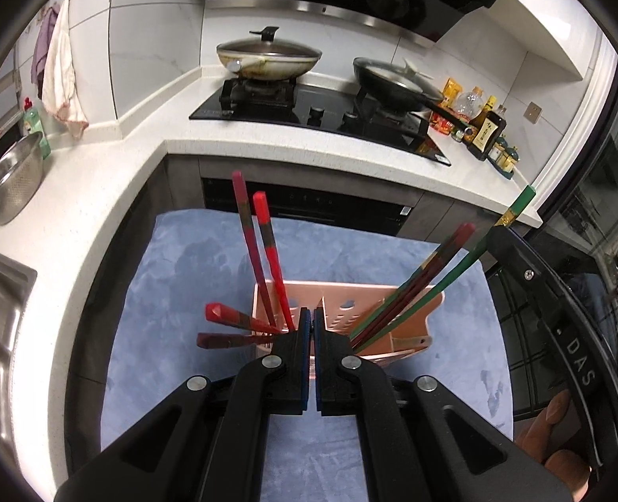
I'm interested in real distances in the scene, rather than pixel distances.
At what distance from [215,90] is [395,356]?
2.942 feet

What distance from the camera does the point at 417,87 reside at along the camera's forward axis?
628mm

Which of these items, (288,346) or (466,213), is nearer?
(288,346)

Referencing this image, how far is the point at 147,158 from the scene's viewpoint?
1.301 feet

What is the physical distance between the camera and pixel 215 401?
6.5 centimetres

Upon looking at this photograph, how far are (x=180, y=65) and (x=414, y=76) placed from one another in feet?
2.70

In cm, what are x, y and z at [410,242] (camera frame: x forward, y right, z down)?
(46.5, 20.8, -1.7)

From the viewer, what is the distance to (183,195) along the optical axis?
0.60 metres

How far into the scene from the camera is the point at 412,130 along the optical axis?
685 millimetres

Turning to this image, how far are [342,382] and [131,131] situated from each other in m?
0.70

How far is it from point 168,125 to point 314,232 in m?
0.47

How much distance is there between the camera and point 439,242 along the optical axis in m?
0.78

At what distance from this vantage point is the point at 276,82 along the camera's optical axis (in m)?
0.63

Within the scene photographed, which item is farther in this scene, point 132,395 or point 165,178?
point 165,178

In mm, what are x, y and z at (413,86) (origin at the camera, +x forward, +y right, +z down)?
(636, 357, -564)

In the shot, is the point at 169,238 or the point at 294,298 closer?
the point at 294,298

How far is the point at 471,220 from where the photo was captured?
686 mm
